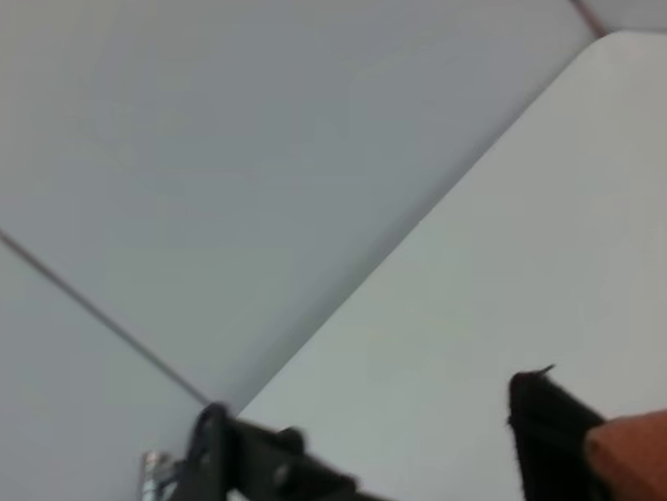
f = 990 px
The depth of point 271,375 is 732 mm.
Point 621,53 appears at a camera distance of 720 mm.
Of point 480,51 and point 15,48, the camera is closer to point 15,48.
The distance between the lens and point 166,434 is 713 mm.
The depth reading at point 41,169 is 621 mm.
